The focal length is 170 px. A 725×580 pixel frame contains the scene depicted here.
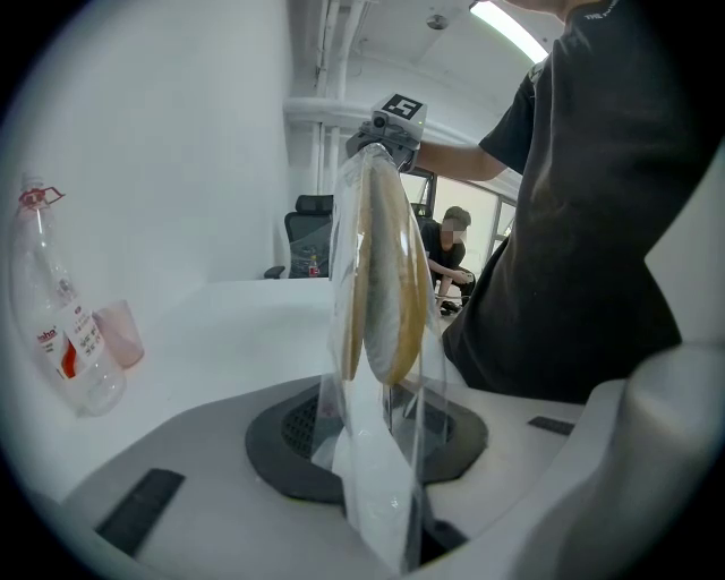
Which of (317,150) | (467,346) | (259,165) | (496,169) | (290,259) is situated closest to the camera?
(467,346)

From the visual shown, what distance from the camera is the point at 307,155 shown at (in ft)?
5.162

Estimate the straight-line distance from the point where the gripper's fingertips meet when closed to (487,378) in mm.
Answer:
159

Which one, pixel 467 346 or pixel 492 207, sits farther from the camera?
pixel 492 207

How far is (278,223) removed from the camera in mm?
1351

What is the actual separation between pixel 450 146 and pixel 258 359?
51.6 centimetres

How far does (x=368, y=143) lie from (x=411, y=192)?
251.0 cm

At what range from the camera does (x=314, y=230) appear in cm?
124.6

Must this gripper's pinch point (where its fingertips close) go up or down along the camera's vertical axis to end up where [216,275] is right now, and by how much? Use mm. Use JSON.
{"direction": "up", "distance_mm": 101}

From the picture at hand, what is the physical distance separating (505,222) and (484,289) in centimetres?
368.9

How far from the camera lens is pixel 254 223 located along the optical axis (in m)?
0.849

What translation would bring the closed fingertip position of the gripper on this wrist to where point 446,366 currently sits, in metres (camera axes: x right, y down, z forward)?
(0.119, 0.065, 0.122)

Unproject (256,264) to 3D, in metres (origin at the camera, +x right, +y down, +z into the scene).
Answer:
(-0.628, -0.144, 0.906)

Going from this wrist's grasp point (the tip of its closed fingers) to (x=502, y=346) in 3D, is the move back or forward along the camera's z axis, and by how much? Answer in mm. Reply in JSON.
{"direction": "forward", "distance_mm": 41}

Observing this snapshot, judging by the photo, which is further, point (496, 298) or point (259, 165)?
point (259, 165)

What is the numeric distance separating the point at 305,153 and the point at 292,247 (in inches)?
50.12

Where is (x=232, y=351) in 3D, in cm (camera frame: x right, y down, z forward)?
(-20.7, 10.0, 22.3)

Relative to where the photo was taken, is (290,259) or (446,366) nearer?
(446,366)

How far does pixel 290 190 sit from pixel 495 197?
329.8 centimetres

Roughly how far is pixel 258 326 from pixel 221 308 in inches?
5.69

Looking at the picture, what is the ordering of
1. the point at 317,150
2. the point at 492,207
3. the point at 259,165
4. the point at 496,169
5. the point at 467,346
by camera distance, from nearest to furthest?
1. the point at 467,346
2. the point at 496,169
3. the point at 259,165
4. the point at 317,150
5. the point at 492,207

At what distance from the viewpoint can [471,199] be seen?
7.835 ft

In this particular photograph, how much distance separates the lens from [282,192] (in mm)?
1459

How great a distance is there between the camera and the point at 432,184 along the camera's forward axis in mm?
2219

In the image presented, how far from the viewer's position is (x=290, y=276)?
122.0 centimetres

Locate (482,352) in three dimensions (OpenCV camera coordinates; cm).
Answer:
(14.5, 7.9, 17.8)

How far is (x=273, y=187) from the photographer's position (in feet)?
3.791
